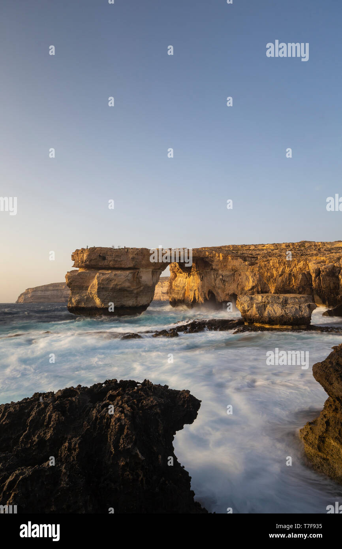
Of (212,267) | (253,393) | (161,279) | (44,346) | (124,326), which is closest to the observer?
(253,393)

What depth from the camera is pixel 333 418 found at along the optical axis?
3.21 meters

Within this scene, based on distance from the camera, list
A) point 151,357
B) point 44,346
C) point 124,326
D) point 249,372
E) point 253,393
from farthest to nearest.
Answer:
point 124,326 > point 44,346 > point 151,357 > point 249,372 > point 253,393

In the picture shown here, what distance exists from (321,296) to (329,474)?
17753 millimetres

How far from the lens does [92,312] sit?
24031 mm

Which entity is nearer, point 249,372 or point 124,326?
point 249,372

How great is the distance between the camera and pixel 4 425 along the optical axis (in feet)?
8.73

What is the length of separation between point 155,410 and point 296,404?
3788 mm

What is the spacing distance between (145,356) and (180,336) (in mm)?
4544

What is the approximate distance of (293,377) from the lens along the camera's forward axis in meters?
6.75

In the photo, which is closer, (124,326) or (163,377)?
(163,377)

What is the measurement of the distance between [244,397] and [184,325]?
12.9 metres

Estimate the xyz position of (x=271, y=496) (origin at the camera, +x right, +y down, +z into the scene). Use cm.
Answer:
(112, 248, 299)

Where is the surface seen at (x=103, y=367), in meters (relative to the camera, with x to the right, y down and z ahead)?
(-2.30, 3.14, 9.09)

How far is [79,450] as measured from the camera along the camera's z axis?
229 cm

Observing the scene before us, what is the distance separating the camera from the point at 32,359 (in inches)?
416

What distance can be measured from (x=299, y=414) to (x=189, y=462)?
2.35 m

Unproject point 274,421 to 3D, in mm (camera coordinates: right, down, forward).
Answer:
(1742, 2481, 4520)

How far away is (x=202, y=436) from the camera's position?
4.18m

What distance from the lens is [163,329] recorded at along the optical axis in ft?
58.8

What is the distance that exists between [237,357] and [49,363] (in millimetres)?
6910

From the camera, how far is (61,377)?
26.2 feet
